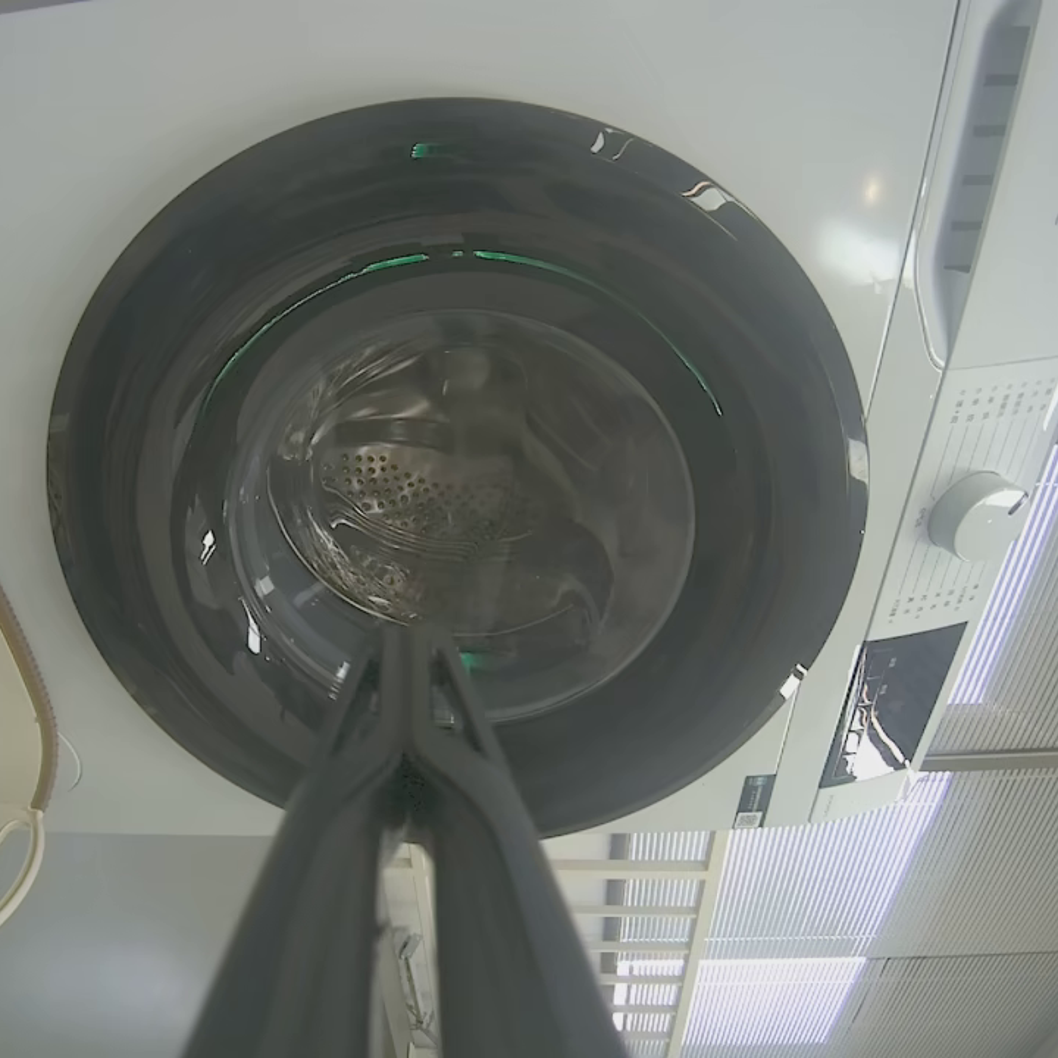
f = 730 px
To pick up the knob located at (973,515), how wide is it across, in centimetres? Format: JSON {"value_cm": 5.2}
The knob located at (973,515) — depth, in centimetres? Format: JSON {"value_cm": 43.6}
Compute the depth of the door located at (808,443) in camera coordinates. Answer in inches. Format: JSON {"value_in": 15.3}
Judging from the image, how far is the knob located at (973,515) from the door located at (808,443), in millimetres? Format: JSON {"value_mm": 140}
